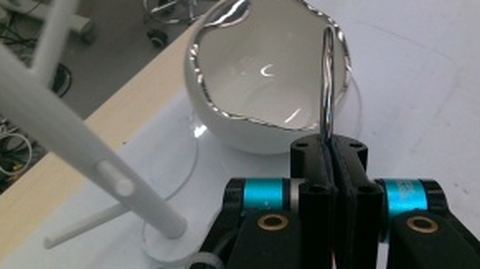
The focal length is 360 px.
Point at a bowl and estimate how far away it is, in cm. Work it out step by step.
Pixel: (254, 47)
Edge pixels: (214, 134), (311, 7)
Size in pixels = sqrt((311 - 214)^2 + (134 - 7)^2) = 160 px
Physical size: about 13.6 cm
Depth = focal length * physical size / size in pixels = 360 * 13.6 / 160 = 30.6 cm
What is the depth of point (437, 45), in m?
0.394
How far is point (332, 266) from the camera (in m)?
0.086
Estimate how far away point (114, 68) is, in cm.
132.3
